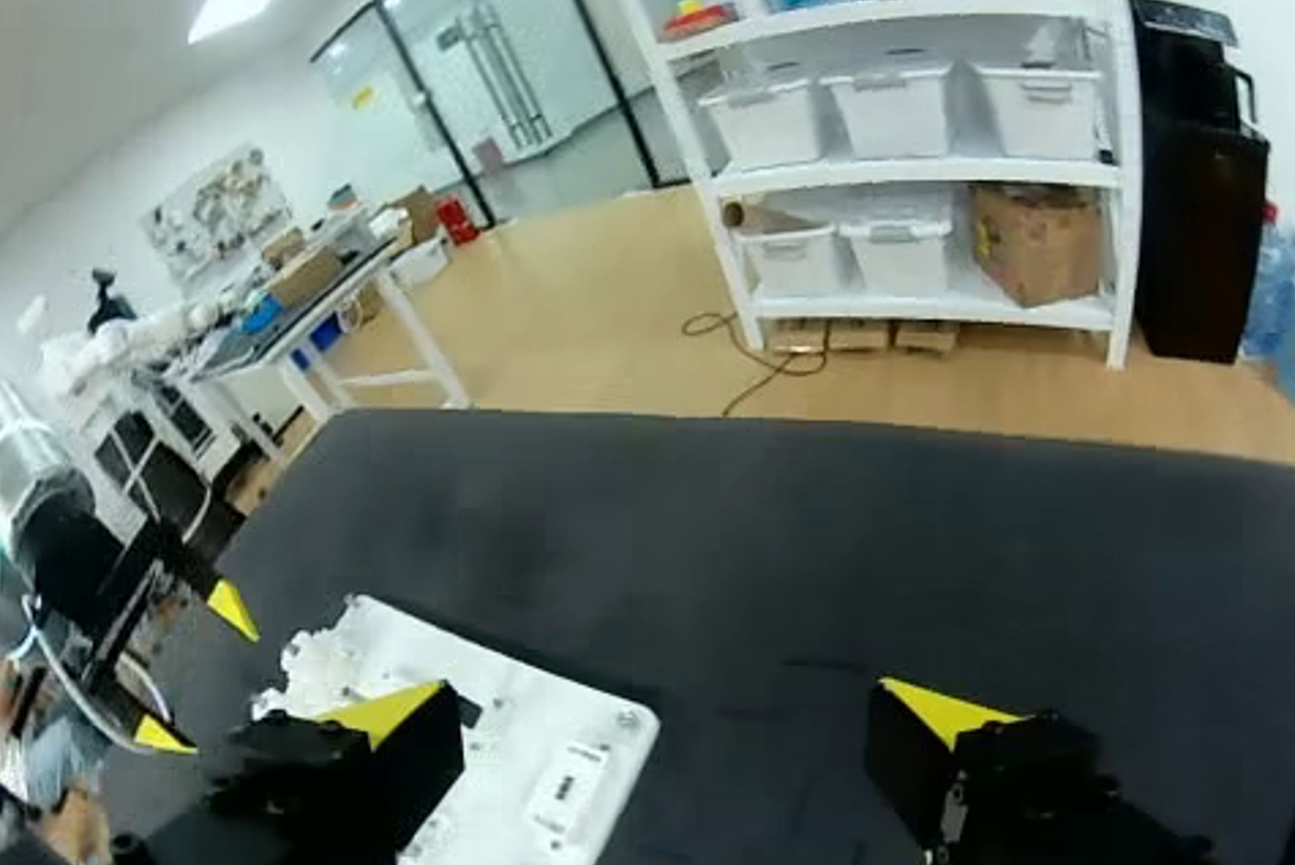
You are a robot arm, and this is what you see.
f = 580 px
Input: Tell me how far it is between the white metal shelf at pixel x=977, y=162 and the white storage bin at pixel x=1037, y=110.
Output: 8.1 in
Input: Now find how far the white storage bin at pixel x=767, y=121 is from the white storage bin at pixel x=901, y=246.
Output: 18.4 in
